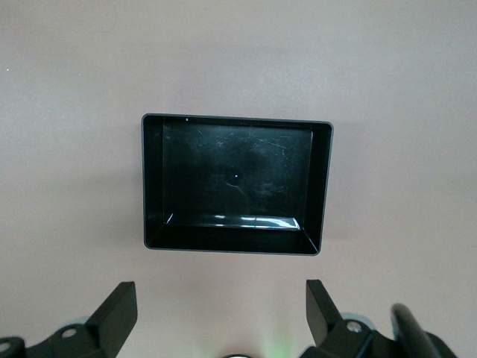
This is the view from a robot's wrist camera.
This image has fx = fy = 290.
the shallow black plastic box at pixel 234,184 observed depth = 23.6 in
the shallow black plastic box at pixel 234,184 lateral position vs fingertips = 0.1 in to the right
